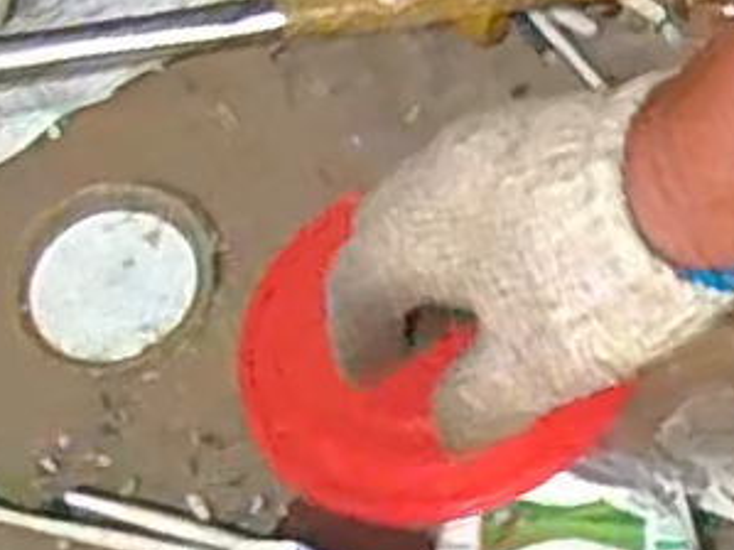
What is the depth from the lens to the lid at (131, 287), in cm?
62.8
